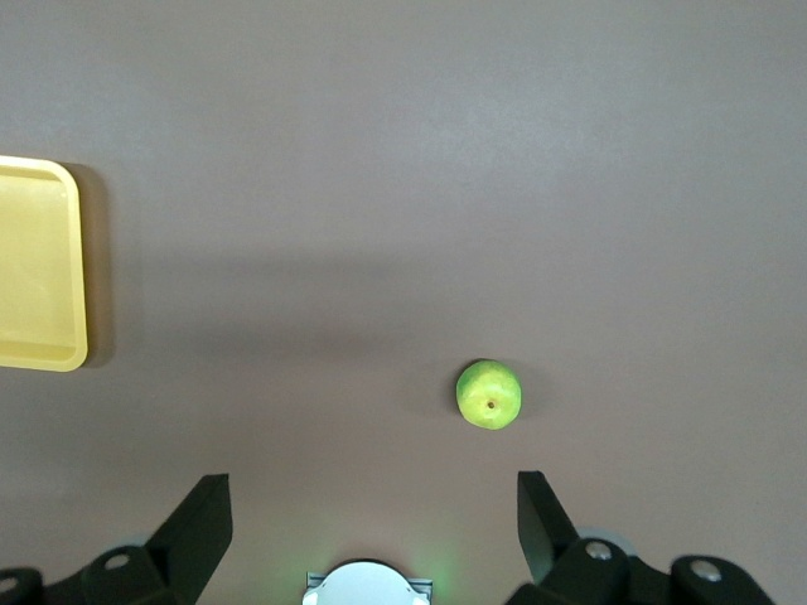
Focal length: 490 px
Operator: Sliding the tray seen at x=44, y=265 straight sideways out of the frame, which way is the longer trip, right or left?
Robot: right
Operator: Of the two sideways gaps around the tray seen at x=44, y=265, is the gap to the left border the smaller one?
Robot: yes
